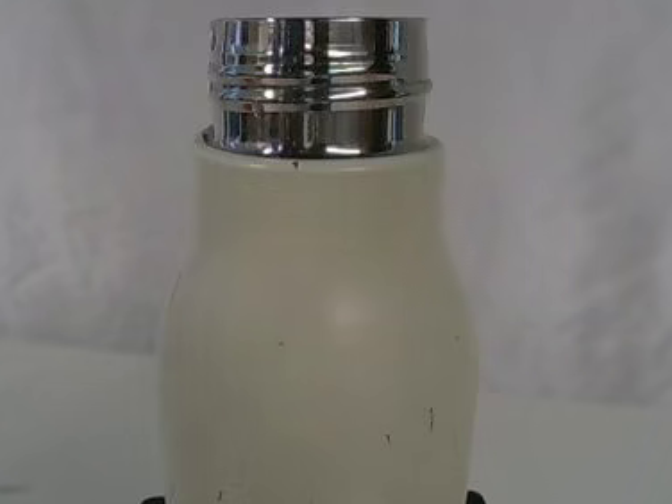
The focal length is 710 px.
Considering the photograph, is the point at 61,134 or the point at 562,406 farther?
the point at 61,134

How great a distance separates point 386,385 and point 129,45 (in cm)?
43.0

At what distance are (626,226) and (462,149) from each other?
0.121 meters

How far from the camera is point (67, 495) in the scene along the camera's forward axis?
34.7 cm

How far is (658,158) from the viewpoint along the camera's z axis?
0.470m

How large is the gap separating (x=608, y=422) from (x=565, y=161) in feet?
0.556

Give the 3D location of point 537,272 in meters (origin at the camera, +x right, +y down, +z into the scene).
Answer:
(0.139, 0.015, 0.502)

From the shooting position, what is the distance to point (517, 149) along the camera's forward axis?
479 mm

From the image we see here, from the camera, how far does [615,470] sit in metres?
0.387

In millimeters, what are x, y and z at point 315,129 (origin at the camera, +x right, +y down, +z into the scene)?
(-4, -20, 119)

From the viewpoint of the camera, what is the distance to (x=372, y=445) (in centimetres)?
12.7

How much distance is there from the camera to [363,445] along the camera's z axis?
0.126 m

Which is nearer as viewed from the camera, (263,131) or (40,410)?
(263,131)

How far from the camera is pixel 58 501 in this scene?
1.125ft

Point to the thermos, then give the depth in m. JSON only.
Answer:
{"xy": [320, 420], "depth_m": 0.124}

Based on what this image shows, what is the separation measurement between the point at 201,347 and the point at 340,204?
0.038 m

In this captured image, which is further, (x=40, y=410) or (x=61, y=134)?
(x=61, y=134)

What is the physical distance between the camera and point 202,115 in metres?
0.498
